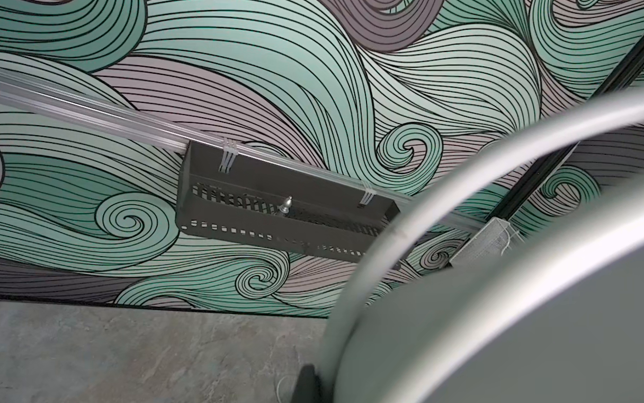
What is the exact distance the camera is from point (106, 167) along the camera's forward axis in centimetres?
57.0

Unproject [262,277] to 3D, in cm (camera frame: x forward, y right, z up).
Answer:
(83.2, -13.7, -16.0)

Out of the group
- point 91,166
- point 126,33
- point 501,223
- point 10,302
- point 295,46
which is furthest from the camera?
point 501,223

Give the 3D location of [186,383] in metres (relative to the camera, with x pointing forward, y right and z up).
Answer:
(0.683, -0.252, -0.312)

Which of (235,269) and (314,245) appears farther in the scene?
(235,269)

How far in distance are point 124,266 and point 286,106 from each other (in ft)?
1.423

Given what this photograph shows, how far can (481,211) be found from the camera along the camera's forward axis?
877 mm

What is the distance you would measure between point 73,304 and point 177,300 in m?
0.189

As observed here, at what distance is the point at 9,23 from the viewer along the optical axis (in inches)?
16.45

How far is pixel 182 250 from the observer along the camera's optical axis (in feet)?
2.357

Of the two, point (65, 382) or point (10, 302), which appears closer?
point (65, 382)

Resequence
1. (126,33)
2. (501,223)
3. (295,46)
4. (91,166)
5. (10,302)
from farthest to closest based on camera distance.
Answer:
(501,223) → (10,302) → (91,166) → (295,46) → (126,33)

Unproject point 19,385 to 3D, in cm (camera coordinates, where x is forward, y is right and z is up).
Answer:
(56.6, -46.5, -26.1)

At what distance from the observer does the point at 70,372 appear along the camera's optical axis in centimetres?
60.9

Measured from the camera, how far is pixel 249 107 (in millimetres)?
566

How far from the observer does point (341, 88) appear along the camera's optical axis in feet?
1.918

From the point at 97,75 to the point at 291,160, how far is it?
309 millimetres

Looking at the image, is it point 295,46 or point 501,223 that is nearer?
point 295,46

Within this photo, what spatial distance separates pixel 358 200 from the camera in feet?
2.302

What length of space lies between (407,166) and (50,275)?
27.72 inches

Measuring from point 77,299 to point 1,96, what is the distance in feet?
1.351

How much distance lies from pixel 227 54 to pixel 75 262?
464 mm

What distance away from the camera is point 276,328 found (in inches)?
34.04
